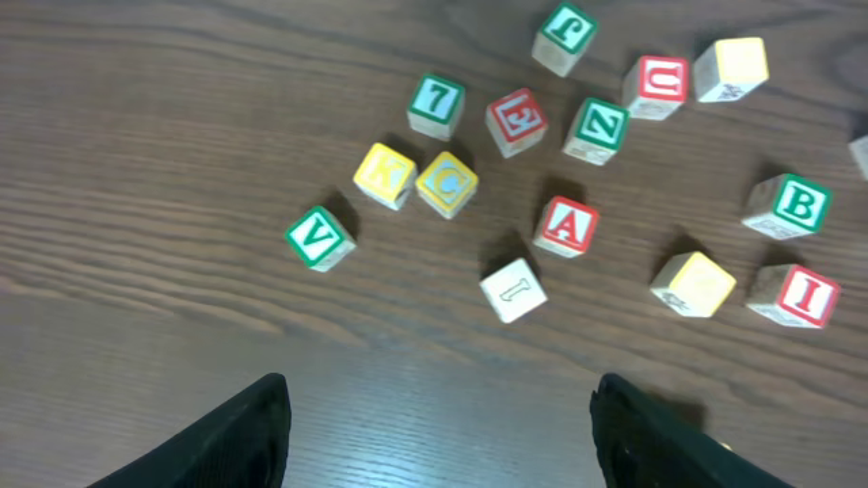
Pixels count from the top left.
Q1. Working rightmost-first in the camera view, which should be grasped before the other, the wooden cube at (794,296) or the yellow cube at (448,183)?
A1. the wooden cube

Q2. With x set to the yellow cube at (448,183)'s center column, would img[:, :x] contain the wooden cube at (794,296)'s center?
A2. no

